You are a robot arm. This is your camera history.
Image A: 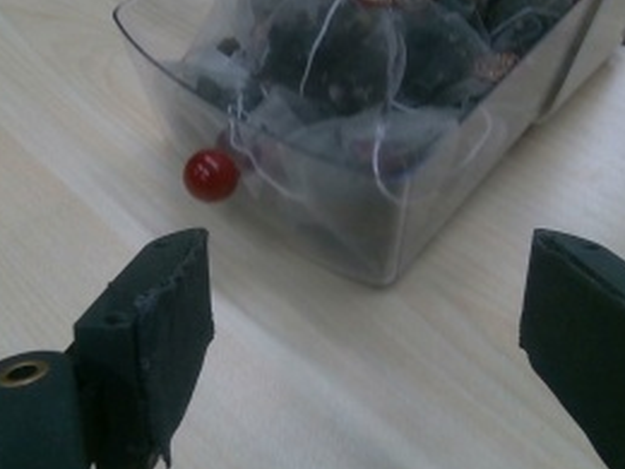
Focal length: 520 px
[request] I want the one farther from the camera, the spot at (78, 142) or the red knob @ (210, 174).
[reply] spot at (78, 142)
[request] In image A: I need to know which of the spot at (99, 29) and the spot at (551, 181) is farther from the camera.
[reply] spot at (99, 29)
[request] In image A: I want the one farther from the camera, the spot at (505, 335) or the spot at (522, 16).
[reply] spot at (522, 16)
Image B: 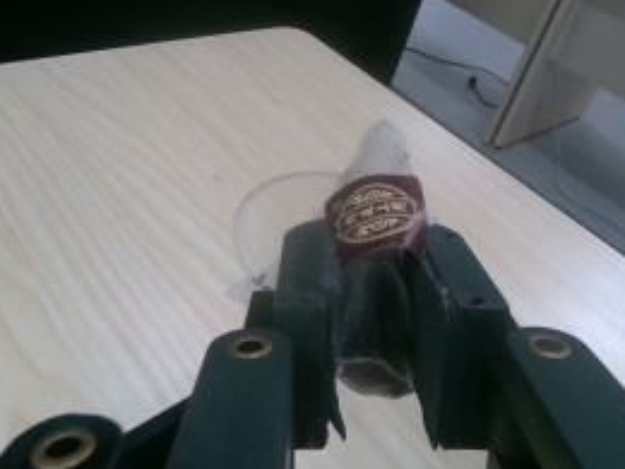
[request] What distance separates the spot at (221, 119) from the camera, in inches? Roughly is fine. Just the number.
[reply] 15
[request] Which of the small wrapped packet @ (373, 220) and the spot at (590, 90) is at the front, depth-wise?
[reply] small wrapped packet @ (373, 220)
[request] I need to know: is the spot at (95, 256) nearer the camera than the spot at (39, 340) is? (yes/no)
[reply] no
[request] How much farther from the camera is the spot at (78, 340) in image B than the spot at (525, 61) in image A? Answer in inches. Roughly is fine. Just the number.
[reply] 3
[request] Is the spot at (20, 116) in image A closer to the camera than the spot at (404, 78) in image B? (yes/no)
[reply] yes
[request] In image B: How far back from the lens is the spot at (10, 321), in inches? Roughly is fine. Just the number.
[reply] 9
